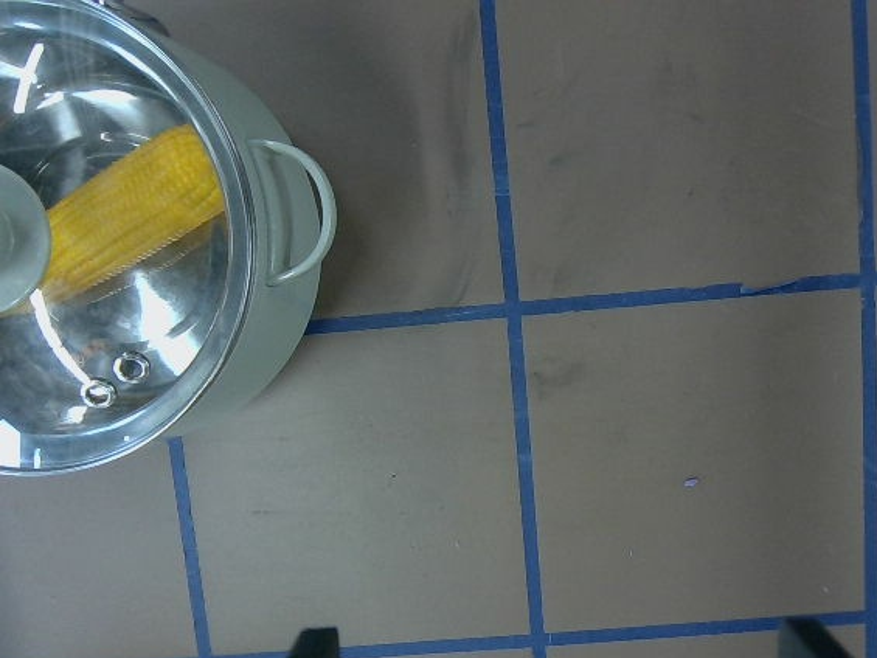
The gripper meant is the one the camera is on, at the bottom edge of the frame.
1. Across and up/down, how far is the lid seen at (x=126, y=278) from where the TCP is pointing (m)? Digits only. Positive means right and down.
-0.234, -0.089
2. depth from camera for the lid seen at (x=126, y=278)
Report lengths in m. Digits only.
0.423
